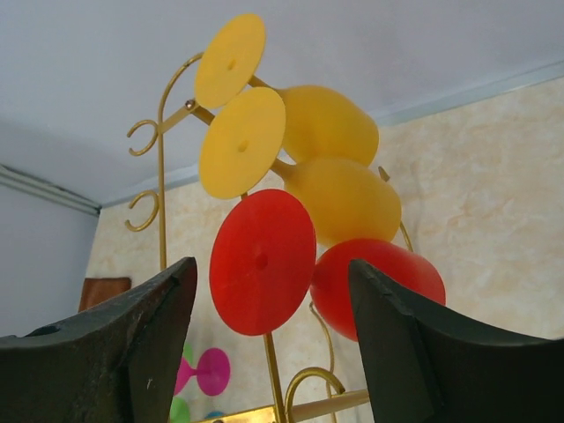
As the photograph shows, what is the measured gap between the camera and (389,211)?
282 millimetres

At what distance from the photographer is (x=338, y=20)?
0.431 m

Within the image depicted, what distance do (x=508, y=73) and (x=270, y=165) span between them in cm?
46.9

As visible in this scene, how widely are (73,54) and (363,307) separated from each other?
0.565 meters

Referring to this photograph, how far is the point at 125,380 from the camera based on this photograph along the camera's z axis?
76 mm

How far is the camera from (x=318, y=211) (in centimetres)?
25.4

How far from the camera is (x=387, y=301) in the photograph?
95 millimetres

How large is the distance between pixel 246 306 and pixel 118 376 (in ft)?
0.334

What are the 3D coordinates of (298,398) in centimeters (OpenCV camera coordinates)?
(2.3, 26.3, 48.9)

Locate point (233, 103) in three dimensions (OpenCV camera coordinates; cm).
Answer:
(-3.2, -7.4, 22.9)

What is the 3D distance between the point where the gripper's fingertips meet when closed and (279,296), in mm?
24

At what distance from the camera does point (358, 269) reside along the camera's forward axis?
0.129 metres

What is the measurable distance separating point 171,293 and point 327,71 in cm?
47.6

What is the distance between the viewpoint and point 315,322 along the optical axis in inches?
20.18

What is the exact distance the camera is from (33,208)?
861mm

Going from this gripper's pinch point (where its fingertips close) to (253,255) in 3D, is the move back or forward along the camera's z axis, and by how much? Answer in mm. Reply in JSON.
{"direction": "forward", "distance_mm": 33}

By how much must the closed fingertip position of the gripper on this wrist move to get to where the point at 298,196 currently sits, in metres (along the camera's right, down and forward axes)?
(0.016, -0.033, 0.105)

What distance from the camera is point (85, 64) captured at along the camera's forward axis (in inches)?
20.19

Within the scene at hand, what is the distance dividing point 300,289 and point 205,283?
52.7cm

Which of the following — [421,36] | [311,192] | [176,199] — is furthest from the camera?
[176,199]

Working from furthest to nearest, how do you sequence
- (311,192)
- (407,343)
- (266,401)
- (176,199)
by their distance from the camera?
(176,199) > (266,401) > (311,192) > (407,343)

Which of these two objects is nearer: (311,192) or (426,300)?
(426,300)

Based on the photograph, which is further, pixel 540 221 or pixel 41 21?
pixel 41 21

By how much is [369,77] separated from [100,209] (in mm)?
825

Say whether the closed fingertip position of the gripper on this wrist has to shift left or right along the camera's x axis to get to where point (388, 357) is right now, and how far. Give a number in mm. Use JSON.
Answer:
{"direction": "right", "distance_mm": 33}

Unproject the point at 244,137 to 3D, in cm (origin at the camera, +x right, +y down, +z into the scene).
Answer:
(-2.3, -4.8, 21.4)
